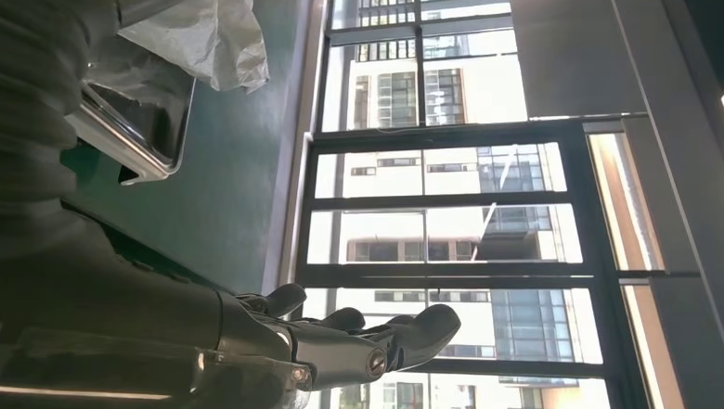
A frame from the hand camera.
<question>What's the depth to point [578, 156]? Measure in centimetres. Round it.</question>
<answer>187cm.</answer>
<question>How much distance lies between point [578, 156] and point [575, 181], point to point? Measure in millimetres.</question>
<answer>118mm.</answer>
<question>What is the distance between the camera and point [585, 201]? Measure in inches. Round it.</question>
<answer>71in.</answer>
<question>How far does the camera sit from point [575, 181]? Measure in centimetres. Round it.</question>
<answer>184cm.</answer>
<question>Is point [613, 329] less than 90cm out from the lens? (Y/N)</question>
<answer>N.</answer>
